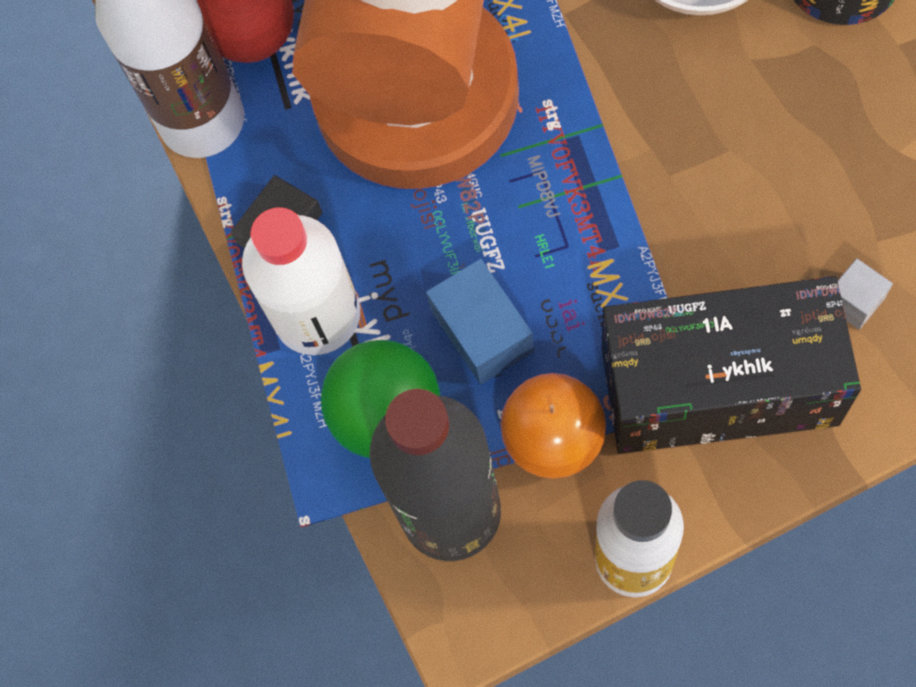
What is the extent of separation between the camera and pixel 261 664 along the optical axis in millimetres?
1543

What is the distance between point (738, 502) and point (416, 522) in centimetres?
21.3

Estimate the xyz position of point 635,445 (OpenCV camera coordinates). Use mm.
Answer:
(107, 61, 863)

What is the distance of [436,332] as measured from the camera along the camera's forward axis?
91.6cm

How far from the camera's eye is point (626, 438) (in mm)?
848

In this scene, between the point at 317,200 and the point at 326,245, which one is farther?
the point at 317,200

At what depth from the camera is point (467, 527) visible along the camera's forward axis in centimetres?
79.6

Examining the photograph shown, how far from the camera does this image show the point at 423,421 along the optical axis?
0.690 metres

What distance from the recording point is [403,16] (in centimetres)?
79.8

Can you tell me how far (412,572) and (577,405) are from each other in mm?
145

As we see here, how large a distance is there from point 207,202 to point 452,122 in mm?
176

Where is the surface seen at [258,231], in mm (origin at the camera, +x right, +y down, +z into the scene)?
(-113, -64, 808)

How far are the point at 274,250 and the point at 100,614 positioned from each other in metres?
0.897

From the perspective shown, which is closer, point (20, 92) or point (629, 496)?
point (629, 496)

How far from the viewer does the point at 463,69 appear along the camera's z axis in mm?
825

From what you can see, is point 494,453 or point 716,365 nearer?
point 716,365

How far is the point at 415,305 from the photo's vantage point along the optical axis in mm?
923
